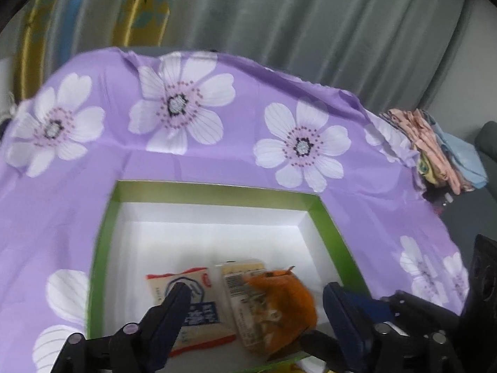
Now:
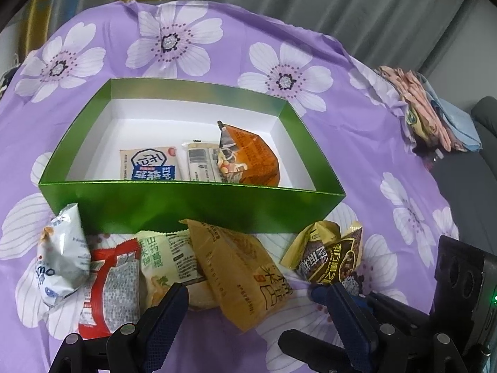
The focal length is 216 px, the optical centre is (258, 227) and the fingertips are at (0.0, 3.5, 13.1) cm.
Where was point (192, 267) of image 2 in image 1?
out of view
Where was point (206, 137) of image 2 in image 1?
[239, 254]
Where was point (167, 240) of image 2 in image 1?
out of view
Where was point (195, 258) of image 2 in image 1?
out of view
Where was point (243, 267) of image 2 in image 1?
out of view
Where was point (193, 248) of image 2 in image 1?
out of view
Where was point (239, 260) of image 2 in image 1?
out of view
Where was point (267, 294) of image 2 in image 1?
out of view
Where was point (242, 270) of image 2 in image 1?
out of view
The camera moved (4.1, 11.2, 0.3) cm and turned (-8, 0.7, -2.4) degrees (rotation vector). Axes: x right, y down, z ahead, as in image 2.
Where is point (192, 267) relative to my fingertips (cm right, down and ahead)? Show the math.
Same point in image 1: out of view, so can't triangulate
Estimated depth: about 14.3 cm
Right of the camera: about -4.6 cm
Down from the camera: about 2.8 cm
From the fingertips = (right, down, depth) - fingertips = (-4.6, 2.8, 14.3) - (0.0, 3.5, 13.1) = (-4.6, -0.7, 1.2) cm
Between the fingers? maybe
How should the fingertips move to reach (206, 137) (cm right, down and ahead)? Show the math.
Same point in image 1: (239, 254)
Lens distortion: too large to triangulate
Estimated depth: about 28.2 cm
Right of the camera: about -7.4 cm
Down from the camera: about -12.8 cm
From the fingertips = (right, down, depth) - fingertips = (-7.4, -12.8, 28.2) - (0.0, 3.5, 13.1) = (-7.4, -16.3, 15.1) cm
Between the fingers? no
